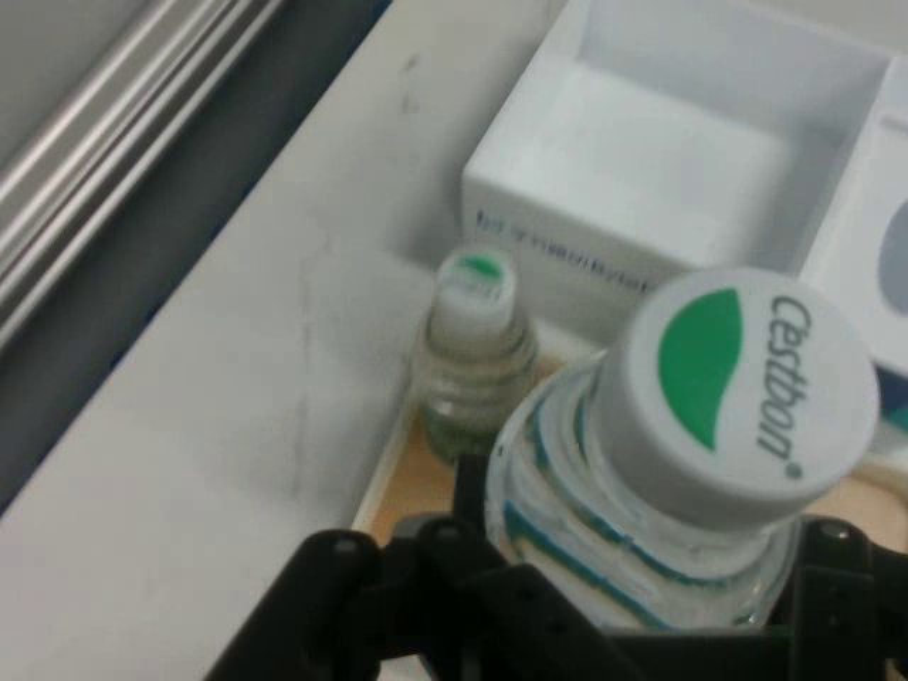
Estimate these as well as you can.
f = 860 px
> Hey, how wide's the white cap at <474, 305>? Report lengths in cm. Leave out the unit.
3.1
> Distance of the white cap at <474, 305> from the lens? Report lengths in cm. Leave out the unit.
33.5
